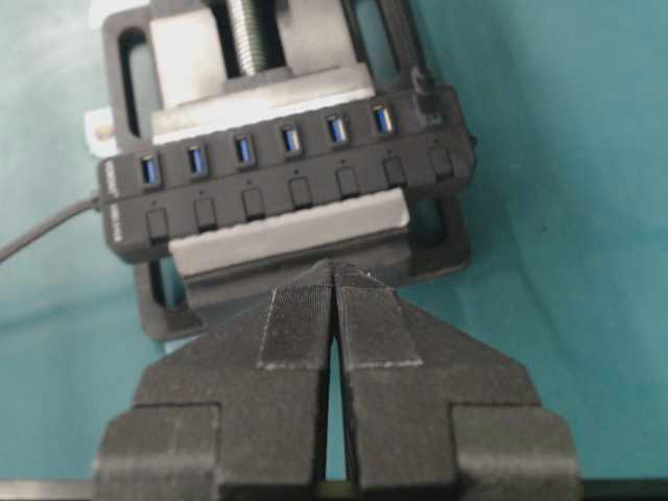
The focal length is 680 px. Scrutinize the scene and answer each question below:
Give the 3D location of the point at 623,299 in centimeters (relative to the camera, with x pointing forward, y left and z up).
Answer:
(32.4, -14.1, -1.9)

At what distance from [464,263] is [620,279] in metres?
0.076

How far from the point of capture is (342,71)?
1.005ft

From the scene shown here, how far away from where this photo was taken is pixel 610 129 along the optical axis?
35.0cm

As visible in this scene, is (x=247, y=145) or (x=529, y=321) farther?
(x=529, y=321)

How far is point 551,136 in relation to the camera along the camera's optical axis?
0.351 m

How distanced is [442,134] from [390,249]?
0.184ft

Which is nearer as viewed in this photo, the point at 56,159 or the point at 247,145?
the point at 247,145

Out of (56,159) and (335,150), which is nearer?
(335,150)

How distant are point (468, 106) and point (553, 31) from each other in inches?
2.58

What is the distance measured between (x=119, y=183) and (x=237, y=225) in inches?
2.22

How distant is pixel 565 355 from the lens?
0.319 meters

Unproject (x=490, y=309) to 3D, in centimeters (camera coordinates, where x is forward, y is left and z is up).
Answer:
(32.7, -7.7, -2.4)

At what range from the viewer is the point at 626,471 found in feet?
0.992

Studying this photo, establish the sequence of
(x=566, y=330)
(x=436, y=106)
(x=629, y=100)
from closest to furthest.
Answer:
1. (x=436, y=106)
2. (x=566, y=330)
3. (x=629, y=100)

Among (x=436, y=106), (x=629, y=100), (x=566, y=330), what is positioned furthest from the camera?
(x=629, y=100)

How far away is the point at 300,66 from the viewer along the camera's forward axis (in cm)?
34.0

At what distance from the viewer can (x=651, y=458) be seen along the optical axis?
0.303 meters

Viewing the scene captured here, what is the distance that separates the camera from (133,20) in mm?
377

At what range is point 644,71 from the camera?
0.358 m

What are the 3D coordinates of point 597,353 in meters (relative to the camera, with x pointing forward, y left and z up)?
(0.318, -0.125, -0.044)

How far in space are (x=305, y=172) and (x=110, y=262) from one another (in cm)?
12.1

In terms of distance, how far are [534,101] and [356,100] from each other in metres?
0.112
